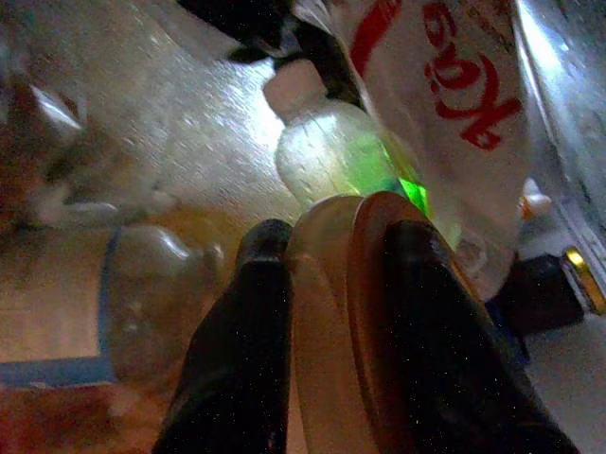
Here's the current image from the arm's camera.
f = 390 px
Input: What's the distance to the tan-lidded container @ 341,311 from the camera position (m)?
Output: 0.074 meters
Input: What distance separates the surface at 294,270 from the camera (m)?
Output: 0.085 meters
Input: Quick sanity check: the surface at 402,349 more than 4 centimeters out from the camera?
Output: yes
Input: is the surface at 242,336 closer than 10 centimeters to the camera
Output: yes
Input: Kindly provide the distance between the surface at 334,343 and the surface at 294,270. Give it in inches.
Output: 0.7 inches
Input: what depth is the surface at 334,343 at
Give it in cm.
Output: 7.4 centimeters
